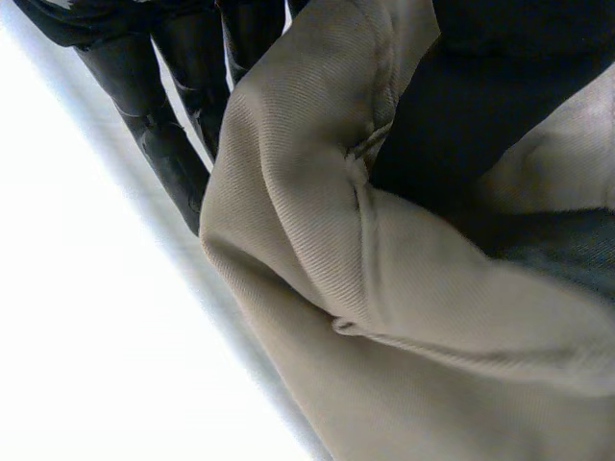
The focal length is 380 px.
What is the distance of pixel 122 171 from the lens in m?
0.625

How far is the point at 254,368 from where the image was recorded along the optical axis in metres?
0.614

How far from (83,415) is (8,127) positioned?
18.30 inches

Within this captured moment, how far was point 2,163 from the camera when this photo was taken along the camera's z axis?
0.569 m

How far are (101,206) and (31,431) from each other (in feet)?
1.094

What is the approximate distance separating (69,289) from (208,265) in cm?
20.6

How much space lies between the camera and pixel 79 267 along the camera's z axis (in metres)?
0.573

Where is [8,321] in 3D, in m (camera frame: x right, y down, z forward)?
(-0.427, 0.125, 0.532)

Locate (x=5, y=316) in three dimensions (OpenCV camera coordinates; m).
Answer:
(-0.430, 0.118, 0.531)

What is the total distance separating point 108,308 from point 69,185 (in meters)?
0.202

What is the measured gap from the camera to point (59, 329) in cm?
55.2

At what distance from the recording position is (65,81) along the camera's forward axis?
2.070ft

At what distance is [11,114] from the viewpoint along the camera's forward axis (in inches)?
23.72

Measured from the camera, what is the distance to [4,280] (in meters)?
0.536

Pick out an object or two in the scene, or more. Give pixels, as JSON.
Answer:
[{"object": "tan garment", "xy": [384, 289]}]
